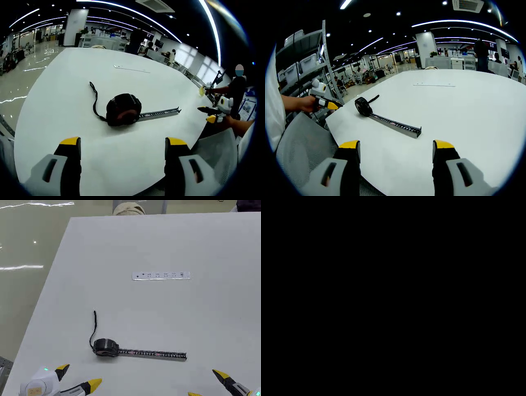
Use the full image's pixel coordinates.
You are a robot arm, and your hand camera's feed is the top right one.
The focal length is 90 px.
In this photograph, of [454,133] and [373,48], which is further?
[373,48]

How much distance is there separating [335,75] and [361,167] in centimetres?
664.8

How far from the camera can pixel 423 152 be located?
176 mm

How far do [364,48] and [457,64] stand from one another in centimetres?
544.6

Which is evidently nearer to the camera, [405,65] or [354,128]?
[354,128]

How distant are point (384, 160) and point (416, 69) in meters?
5.35

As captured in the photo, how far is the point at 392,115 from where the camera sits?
347mm

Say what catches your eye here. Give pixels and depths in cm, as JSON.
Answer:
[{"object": "case", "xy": [364, 106], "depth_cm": 36.6}]

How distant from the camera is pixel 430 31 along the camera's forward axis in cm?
366.0

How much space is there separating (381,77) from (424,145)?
5.26 m

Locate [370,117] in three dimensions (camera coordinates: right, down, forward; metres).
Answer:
(-0.118, 0.075, 0.368)

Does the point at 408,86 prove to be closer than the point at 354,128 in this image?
No

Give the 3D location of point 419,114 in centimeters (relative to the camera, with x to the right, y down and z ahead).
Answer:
(8.3, 4.9, 31.2)

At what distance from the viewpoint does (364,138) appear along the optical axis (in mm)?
261

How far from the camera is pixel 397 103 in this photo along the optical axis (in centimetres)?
42.0

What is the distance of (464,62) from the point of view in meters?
2.07

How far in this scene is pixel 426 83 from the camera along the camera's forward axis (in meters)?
0.57

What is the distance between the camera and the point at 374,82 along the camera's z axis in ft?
14.53
